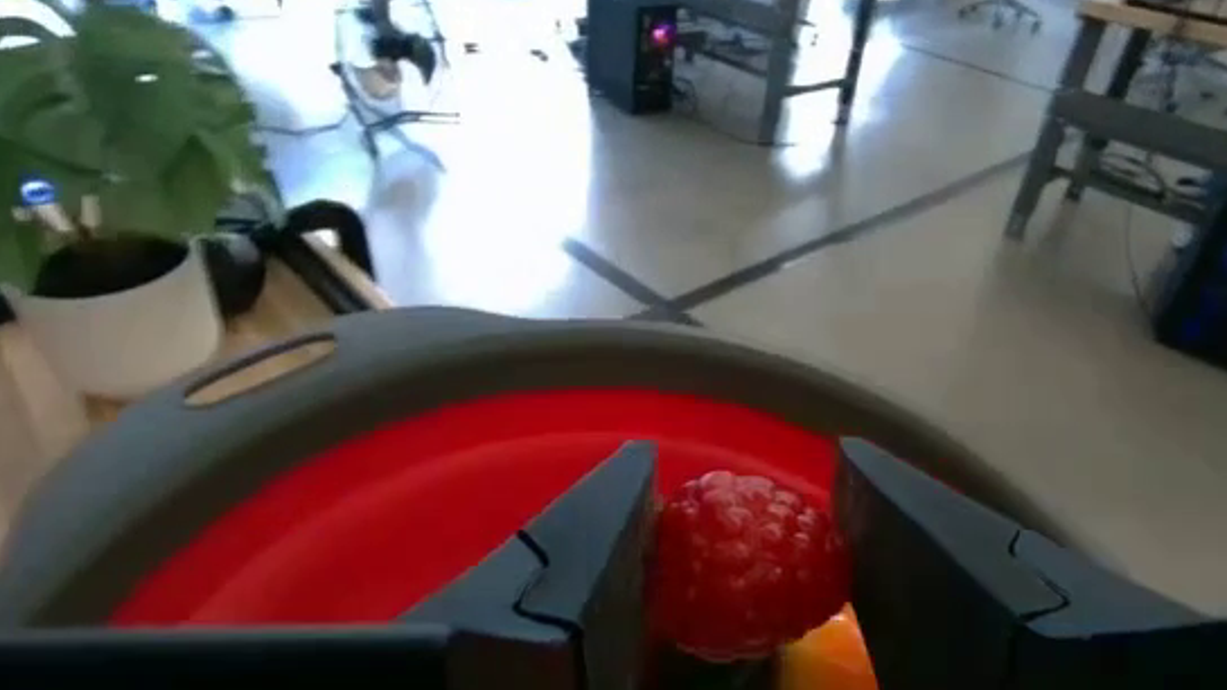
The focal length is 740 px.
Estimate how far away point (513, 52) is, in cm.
399.4
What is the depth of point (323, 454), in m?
0.16
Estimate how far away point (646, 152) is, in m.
3.10
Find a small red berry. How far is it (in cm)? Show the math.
Position in the image: (747, 580)
Edges: (656, 555), (847, 587)
Size in the image = √((847 - 656)² + (587 - 555)²) = 194 px
Actual size ≈ 2.5 cm
Distance = focal length · actual size / size in the image = 740 · 2.5 / 194 = 9.5 cm
